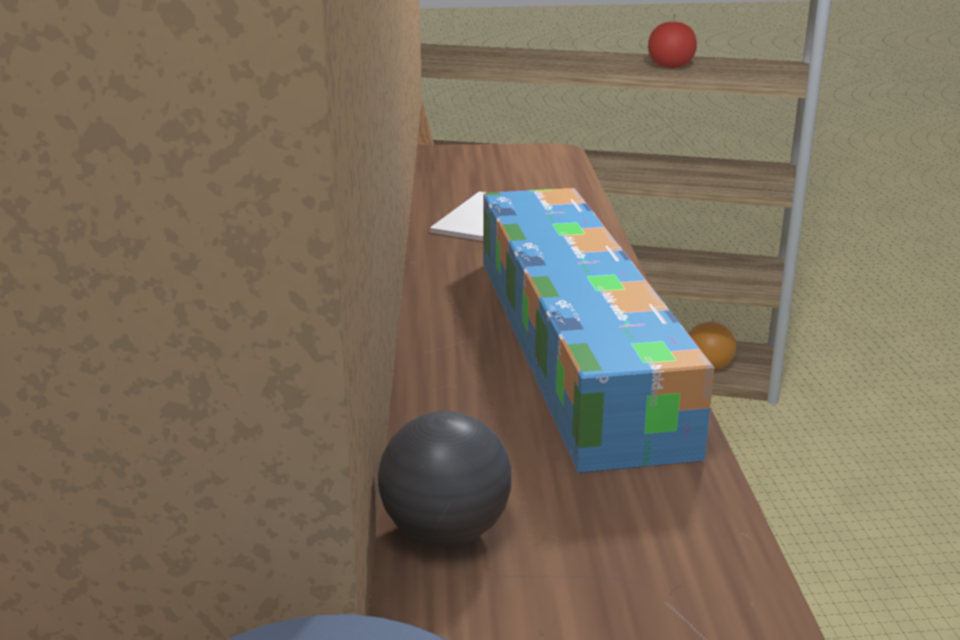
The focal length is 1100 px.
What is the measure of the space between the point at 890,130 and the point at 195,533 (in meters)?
3.082

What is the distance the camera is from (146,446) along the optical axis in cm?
25.1

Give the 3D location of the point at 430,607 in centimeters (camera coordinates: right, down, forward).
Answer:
(-1.4, 8.0, 30.6)

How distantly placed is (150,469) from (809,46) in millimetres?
1521

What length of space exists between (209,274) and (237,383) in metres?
0.026

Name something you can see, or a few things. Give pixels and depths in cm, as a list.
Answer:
- ball (444, 478): 30.9 cm

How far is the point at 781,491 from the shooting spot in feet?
4.760

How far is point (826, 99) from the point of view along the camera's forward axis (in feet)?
11.020

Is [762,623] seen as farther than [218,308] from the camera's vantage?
Yes

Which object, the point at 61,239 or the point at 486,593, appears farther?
the point at 486,593

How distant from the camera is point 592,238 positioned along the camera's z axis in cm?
46.2

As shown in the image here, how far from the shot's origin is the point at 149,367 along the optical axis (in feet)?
0.794

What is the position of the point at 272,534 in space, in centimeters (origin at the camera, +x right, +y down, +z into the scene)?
(-4.9, 5.1, 26.2)

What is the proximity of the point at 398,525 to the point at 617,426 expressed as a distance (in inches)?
3.28

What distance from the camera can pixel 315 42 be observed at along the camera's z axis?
0.213m

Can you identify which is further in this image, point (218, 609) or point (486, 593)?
point (486, 593)

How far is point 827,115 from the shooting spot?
10.459 ft

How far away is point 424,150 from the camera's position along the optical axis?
0.707m
